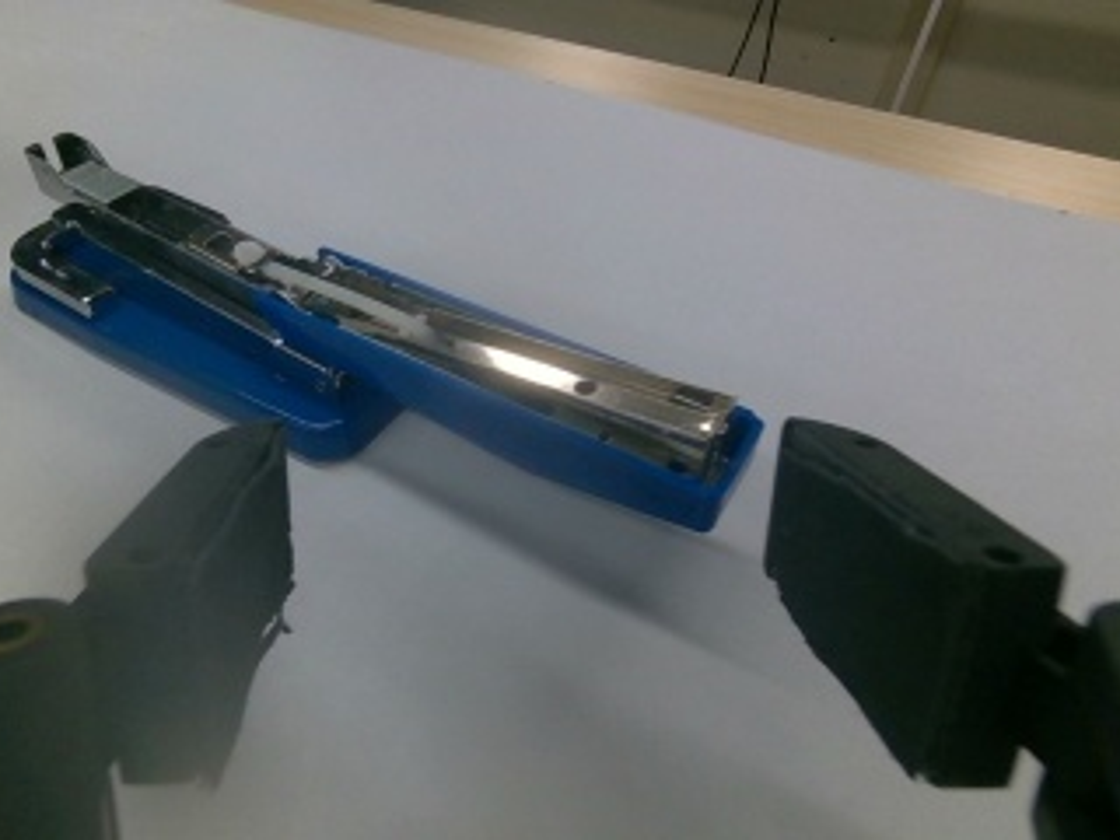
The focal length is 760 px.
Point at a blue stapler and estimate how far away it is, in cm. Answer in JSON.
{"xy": [316, 341], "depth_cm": 17.6}
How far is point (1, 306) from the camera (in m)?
0.230
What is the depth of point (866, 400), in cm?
19.3
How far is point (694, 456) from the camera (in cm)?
13.2
